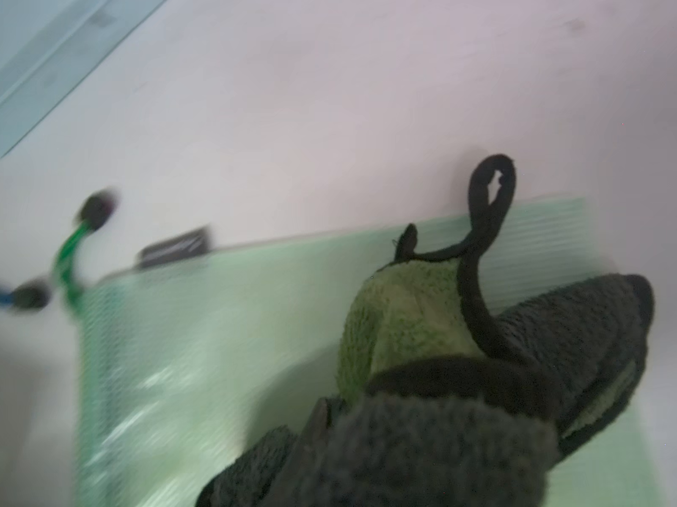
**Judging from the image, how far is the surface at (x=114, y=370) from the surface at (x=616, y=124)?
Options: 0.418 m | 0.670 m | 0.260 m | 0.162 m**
0.260 m

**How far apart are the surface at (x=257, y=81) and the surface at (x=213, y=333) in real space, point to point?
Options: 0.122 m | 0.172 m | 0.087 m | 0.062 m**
0.122 m

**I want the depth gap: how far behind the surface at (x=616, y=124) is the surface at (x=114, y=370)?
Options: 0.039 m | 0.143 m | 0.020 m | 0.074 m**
0.020 m

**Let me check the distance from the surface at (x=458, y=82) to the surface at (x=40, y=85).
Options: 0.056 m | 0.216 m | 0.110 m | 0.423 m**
0.216 m

